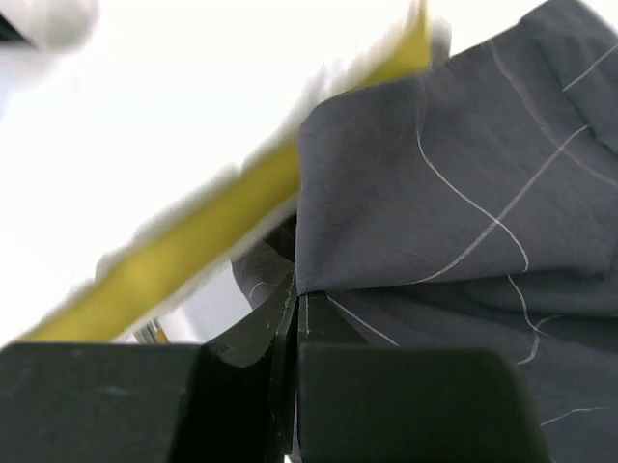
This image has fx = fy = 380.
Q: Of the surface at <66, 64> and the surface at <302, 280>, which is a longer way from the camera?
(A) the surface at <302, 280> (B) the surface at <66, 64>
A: (B) the surface at <66, 64>
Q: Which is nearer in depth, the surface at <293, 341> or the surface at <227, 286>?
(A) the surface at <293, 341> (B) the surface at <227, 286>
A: (A) the surface at <293, 341>
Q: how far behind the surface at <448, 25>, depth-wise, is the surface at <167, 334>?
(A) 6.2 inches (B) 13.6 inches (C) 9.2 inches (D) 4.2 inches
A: (A) 6.2 inches
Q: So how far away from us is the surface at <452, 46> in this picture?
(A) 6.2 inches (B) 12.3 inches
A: (B) 12.3 inches
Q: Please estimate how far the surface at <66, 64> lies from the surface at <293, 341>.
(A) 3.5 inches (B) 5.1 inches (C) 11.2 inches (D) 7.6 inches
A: (C) 11.2 inches
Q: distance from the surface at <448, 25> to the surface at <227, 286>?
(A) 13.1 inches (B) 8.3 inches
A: (A) 13.1 inches
